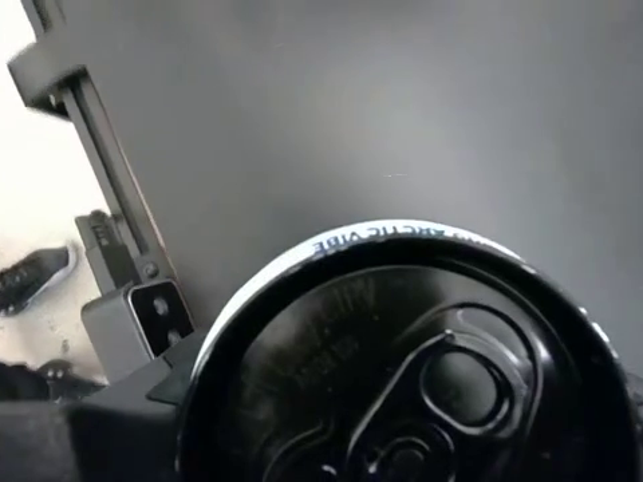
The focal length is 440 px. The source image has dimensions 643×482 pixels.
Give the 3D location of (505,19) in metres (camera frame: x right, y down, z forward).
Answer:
(0.095, -0.114, 0.222)

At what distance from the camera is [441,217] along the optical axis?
0.227 m

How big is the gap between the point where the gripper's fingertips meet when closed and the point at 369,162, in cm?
13.6

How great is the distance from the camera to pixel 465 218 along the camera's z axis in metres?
0.226

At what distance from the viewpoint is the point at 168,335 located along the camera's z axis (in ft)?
0.685

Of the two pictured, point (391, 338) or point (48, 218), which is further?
point (48, 218)

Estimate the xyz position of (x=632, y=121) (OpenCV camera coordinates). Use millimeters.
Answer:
(158, -61, 217)

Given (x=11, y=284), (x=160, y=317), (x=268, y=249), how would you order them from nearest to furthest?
(x=160, y=317) < (x=268, y=249) < (x=11, y=284)

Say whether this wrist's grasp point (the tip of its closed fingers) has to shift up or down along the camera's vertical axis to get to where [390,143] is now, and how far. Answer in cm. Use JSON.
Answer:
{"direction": "up", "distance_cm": 7.0}

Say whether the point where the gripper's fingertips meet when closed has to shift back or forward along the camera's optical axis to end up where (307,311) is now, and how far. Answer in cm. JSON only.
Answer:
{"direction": "back", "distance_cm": 3.7}

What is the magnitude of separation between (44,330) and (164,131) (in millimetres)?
1170

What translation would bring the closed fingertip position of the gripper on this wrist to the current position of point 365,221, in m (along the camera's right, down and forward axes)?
(0.011, -0.030, 0.123)

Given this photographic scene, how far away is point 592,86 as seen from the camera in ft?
0.716

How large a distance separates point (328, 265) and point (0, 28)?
147.8 centimetres

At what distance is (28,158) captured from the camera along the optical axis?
1.146 metres

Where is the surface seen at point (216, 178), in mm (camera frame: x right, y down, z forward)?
(-57, -34, 238)

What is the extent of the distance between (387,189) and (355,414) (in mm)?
173

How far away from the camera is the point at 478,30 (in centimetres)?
22.3

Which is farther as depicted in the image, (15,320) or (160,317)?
(15,320)

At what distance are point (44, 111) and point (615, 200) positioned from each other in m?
0.317

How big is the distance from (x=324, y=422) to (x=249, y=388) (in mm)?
13

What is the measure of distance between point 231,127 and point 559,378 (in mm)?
207

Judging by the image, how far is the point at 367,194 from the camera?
231 mm

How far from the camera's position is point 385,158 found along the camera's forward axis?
9.03 inches

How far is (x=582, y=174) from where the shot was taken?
22.0 centimetres

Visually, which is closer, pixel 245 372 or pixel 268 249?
pixel 245 372

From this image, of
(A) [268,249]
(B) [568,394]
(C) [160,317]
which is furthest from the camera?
(A) [268,249]
